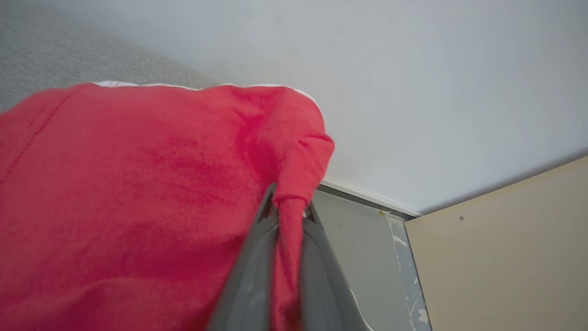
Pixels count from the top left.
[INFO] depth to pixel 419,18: 31.3 centimetres
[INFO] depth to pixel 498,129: 47.4 centimetres
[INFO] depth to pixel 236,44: 33.6 centimetres
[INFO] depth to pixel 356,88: 40.0 centimetres
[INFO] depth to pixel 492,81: 39.1 centimetres
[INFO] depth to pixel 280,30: 32.2 centimetres
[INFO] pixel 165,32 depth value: 31.8 centimetres
